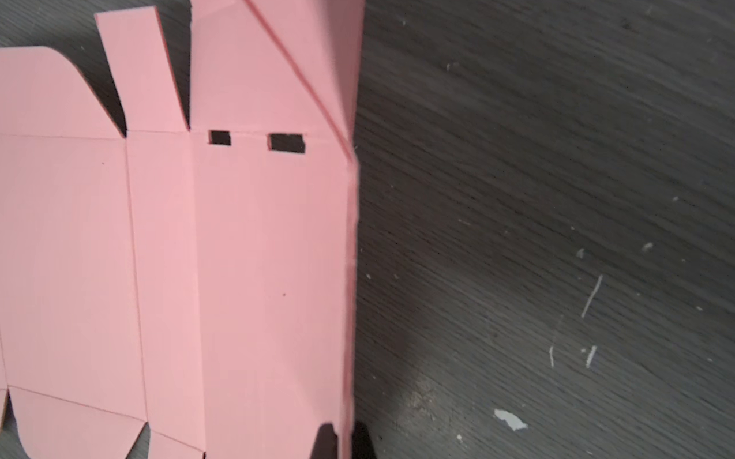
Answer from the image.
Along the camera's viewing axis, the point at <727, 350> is 14.4 centimetres out.
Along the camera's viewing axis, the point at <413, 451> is 17.5 centimetres out.
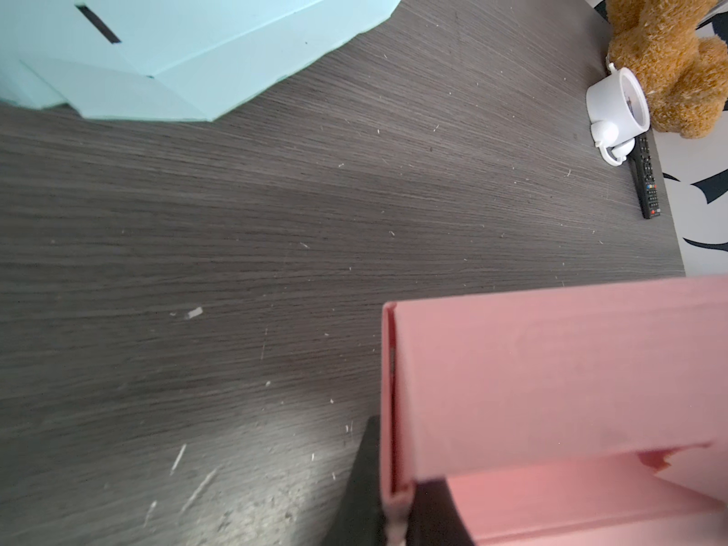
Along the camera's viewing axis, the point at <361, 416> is 17.8 centimetres out.
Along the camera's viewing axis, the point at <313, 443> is 16.5 centimetres out.
